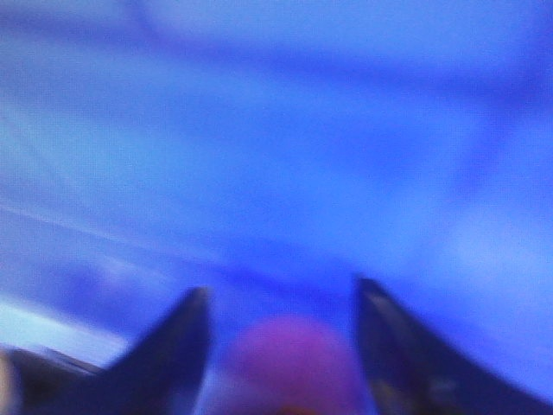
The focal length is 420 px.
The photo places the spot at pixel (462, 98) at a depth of 3.7 inches.
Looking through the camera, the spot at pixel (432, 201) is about 4.6 inches away.
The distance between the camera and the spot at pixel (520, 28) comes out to 3.2 inches.
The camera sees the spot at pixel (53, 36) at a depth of 4.7 inches.
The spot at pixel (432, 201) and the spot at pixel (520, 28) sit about 1.9 inches from each other.
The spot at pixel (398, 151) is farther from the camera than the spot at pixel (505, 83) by 0.8 inches.
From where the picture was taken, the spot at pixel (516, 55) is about 3.3 inches away.
